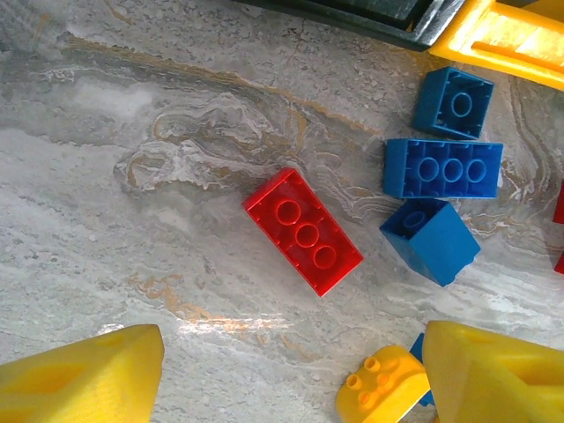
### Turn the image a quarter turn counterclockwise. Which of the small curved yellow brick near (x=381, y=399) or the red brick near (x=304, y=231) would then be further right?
the small curved yellow brick

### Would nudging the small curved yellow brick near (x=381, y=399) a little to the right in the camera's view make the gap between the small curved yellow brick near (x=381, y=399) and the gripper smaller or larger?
larger

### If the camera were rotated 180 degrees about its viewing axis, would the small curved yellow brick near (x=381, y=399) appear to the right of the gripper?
no

